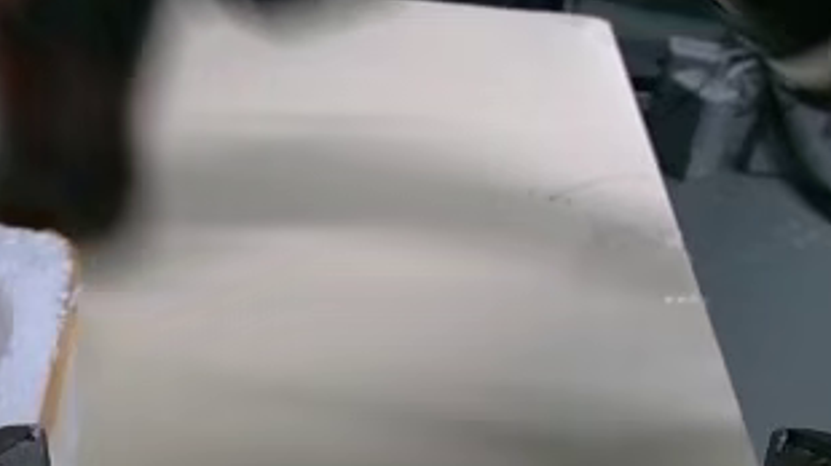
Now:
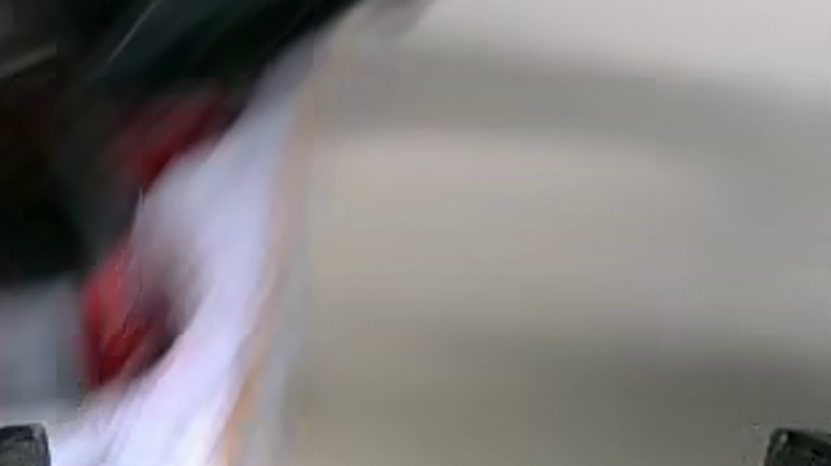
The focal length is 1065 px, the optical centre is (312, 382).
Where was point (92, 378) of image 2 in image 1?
out of view
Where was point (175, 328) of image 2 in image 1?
out of view
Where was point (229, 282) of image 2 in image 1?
out of view
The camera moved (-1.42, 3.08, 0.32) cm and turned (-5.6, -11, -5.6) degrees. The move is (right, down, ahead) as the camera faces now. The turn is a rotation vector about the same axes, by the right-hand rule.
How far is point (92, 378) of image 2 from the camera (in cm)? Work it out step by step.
Same point in image 1: out of view, so can't triangulate
Depth by eye ≈ 19.2 cm
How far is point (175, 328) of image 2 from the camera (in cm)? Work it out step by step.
Same point in image 1: out of view, so can't triangulate
Depth by eye ≈ 19.9 cm
